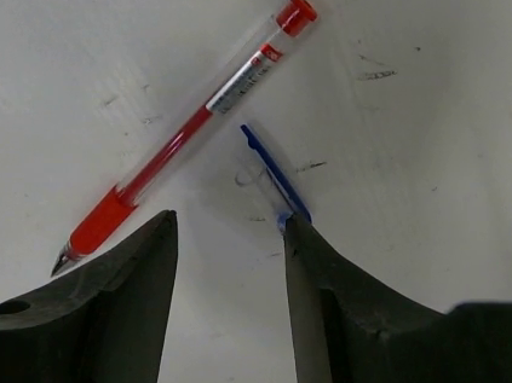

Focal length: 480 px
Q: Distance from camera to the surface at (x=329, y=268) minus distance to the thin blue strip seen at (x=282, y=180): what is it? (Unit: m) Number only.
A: -0.058
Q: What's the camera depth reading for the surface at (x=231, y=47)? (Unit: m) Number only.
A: 0.126
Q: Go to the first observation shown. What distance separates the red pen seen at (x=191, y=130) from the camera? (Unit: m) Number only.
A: 0.137
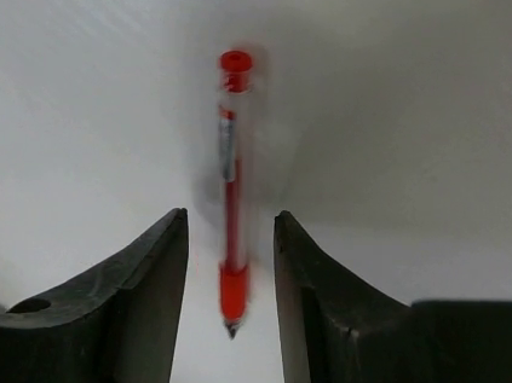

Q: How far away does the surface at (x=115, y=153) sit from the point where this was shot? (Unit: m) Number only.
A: 0.153
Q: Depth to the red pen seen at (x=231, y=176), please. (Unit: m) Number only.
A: 0.147
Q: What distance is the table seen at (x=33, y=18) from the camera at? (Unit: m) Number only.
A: 0.122
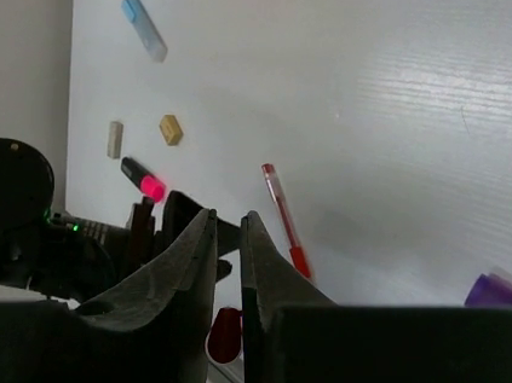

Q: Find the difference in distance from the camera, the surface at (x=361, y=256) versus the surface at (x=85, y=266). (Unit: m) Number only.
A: 0.068
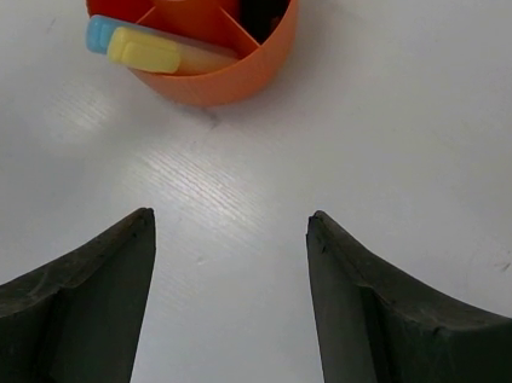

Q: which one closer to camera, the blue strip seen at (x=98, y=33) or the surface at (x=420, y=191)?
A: blue strip seen at (x=98, y=33)
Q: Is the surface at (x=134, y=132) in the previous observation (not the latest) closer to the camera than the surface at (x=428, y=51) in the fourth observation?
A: no
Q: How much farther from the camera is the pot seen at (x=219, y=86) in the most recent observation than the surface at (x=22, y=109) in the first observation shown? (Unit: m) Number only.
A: 0.186
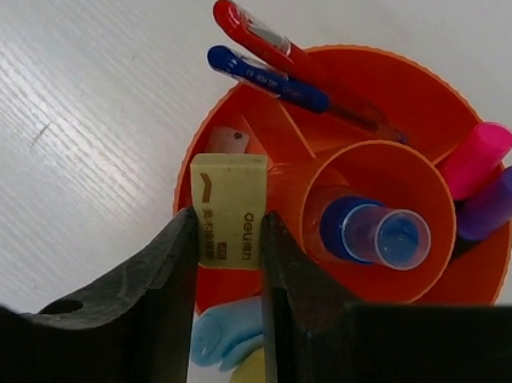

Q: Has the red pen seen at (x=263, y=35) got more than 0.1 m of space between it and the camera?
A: yes
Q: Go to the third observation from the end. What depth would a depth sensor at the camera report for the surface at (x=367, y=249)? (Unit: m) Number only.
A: 0.383
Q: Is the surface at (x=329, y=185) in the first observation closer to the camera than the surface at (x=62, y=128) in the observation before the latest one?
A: yes
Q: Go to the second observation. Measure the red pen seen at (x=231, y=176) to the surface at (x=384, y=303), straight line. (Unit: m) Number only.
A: 0.077
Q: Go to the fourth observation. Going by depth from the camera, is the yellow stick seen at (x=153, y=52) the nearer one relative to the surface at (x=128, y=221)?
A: no
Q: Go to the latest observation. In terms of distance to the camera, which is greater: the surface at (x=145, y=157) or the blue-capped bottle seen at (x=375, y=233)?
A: surface at (x=145, y=157)
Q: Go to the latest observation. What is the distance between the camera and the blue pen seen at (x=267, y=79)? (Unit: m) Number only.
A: 0.171
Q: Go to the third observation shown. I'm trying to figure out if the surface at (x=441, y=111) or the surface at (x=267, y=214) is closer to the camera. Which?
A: surface at (x=441, y=111)
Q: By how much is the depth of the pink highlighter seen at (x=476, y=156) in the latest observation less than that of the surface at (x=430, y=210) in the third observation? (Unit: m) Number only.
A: 0.145
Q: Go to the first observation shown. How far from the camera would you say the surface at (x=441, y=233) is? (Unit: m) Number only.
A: 0.171
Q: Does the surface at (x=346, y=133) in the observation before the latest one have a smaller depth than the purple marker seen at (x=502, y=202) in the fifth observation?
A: no
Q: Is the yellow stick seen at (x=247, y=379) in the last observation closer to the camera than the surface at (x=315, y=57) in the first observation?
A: no
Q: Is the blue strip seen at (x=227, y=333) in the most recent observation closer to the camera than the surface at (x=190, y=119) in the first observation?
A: no
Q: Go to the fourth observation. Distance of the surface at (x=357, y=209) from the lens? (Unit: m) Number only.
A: 0.380
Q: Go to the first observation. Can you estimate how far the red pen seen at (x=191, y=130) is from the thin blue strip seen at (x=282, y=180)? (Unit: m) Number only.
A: 0.035
